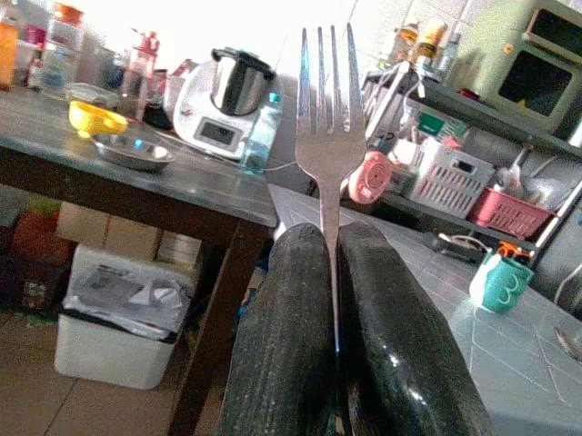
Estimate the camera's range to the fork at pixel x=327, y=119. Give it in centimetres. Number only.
12.3
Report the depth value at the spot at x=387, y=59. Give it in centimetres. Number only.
114.6
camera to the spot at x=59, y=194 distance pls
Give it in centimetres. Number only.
69.1
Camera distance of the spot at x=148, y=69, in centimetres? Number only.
110.7
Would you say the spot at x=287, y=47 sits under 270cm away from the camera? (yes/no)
Yes
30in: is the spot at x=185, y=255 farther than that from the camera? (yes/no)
Yes
